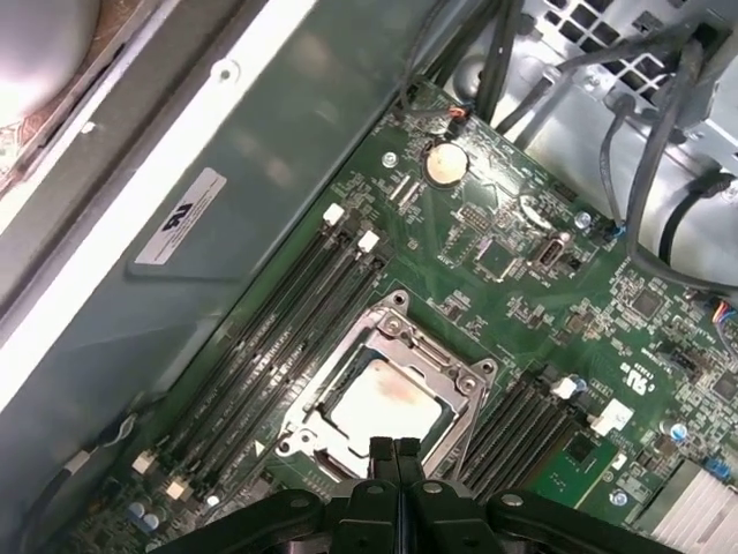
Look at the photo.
Prompt: how far apart point (601, 217) and the cpu cover seen at (458, 381)
Roughly is fine.
Response: About 4 inches.

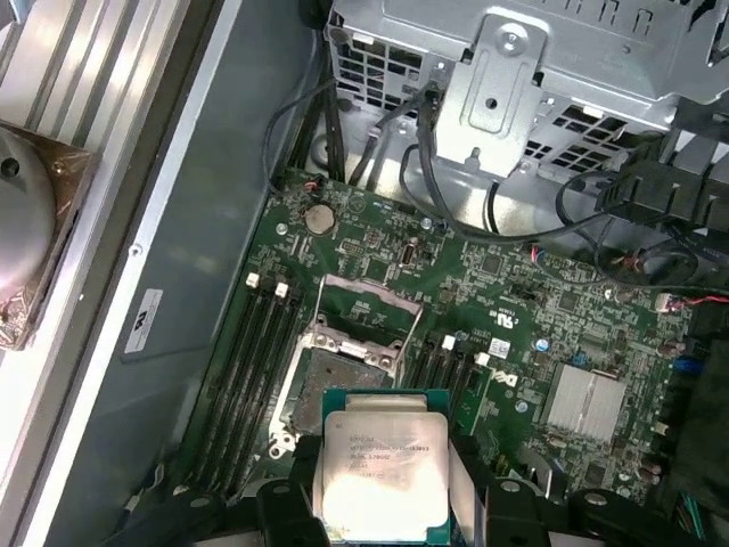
Prompt: how far apart the dull-metal cpu cover seen at (370, 309) and the flat square silver cpu seen at (386, 467)
Roughly is fine.
Response: About 6 inches.

